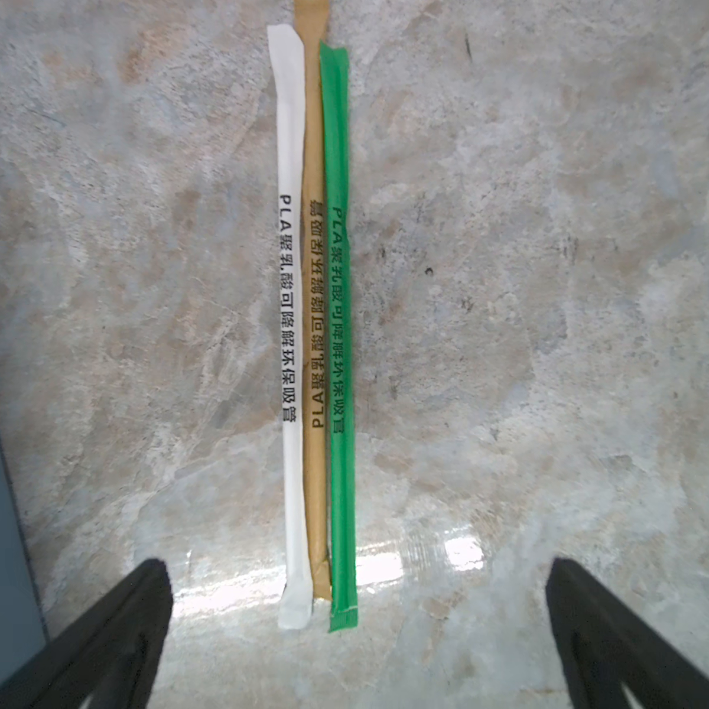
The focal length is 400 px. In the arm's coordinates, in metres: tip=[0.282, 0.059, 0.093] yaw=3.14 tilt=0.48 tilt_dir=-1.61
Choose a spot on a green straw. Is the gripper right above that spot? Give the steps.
Green straw: pixel (334, 57)
Where the gripper would land: (373, 479)
Gap right in the picture ~ -0.018 m
Gap up in the picture ~ 0.173 m
Picture right, in the arm's axes = (cos(yaw), sin(yaw)) = (cos(3.14), sin(3.14)) = (-1.000, 0.002)
Picture up, in the arm's axes = (-sin(yaw), cos(yaw)) = (-0.002, -1.000)
Move = gap right * picture right + gap up * picture up = -0.018 * (-1.000, 0.002) + 0.173 * (-0.002, -1.000) = (0.018, -0.173) m
Target = tip + move = (0.282, 0.059) + (0.018, -0.173) = (0.300, -0.114) m
Distance to move = sqrt(0.018**2 + (-0.173)**2) = 0.174 m
Lined up (within 0.02 m)? 0.174 >= 0.02, so no
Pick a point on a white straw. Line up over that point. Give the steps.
White straw: pixel (286, 50)
Where the gripper would land: (373, 479)
Gap right in the picture ~ -0.039 m
Gap up in the picture ~ 0.176 m
Picture right, in the arm's axes = (cos(yaw), sin(yaw)) = (cos(3.14), sin(3.14)) = (-1.000, 0.002)
Picture up, in the arm's axes = (-sin(yaw), cos(yaw)) = (-0.002, -1.000)
Move = gap right * picture right + gap up * picture up = -0.039 * (-1.000, 0.002) + 0.176 * (-0.002, -1.000) = (0.039, -0.176) m
Target = tip + move = (0.282, 0.059) + (0.039, -0.176) = (0.321, -0.117) m
Distance to move = sqrt(0.039**2 + (-0.176)**2) = 0.180 m
Lined up before moving (within 0.02 m)? 0.180 >= 0.02, so no
